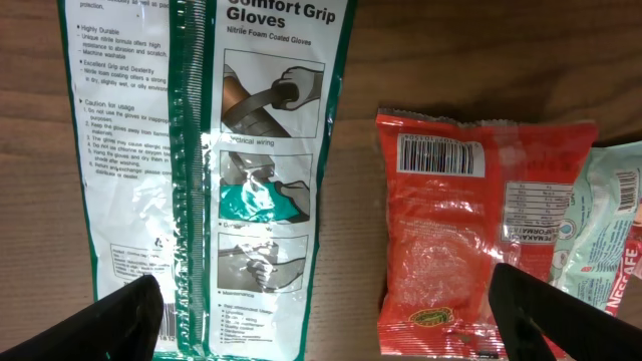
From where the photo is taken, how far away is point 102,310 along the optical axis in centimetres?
7.2

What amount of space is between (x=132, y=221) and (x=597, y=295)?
0.303 meters

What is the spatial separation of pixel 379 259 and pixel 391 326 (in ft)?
0.150

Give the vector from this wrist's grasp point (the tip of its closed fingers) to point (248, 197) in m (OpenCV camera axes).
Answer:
(-0.036, -0.025, 0.077)

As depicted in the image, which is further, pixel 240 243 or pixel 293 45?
pixel 240 243

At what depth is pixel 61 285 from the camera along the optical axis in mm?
203

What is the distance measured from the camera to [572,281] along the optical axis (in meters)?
0.217

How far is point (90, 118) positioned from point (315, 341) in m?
0.203

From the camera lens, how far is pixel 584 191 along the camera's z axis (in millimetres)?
188

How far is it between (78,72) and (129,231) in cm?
8.3

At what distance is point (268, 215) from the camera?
0.578ft

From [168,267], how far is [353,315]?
13.1 cm

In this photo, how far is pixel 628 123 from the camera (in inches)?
8.06

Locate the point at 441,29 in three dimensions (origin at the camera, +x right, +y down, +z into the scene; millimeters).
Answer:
(67, -80, 174)

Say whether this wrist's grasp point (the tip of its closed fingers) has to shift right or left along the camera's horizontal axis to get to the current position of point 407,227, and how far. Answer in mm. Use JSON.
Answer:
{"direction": "right", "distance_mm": 50}

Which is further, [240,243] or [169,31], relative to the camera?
[240,243]

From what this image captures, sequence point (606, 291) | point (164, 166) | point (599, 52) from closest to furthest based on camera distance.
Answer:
point (164, 166) < point (599, 52) < point (606, 291)

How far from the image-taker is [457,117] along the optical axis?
7.55 inches

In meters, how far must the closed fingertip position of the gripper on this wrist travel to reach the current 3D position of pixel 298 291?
0.111

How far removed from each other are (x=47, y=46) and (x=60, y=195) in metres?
0.079

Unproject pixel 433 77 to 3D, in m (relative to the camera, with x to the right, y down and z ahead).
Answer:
(0.065, -0.057, 0.182)

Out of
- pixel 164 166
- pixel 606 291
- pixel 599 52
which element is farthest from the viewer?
pixel 606 291

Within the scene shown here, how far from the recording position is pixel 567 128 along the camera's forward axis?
0.556 feet

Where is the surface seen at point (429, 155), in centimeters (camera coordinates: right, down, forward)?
(5.9, -1.2, 17.0)

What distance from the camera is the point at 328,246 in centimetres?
21.3

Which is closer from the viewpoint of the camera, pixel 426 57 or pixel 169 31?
pixel 169 31

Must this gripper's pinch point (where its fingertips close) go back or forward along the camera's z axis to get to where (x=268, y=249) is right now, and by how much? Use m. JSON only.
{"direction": "forward", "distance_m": 0.090}
